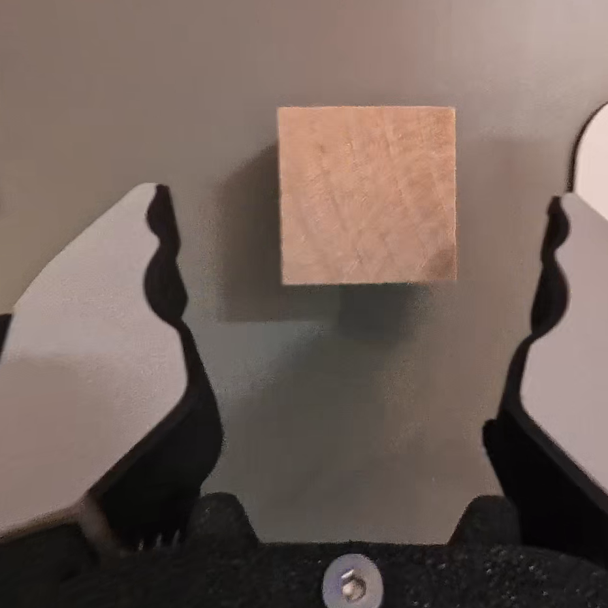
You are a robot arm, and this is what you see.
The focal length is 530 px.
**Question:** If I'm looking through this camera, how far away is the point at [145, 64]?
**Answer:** Somewhere near 18.8cm.

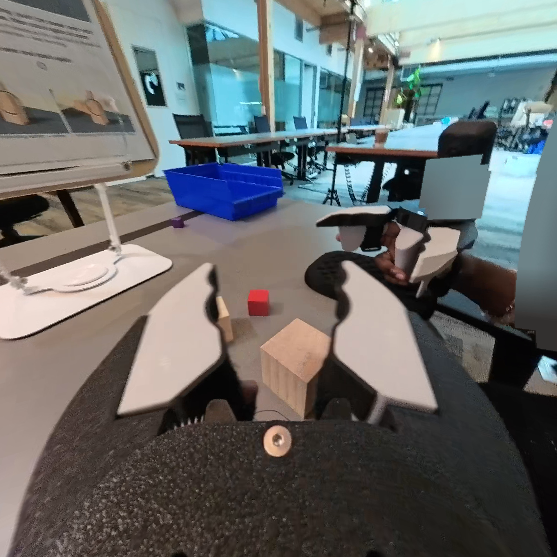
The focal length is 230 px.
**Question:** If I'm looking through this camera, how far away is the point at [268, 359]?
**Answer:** Somewhere near 19.8cm.

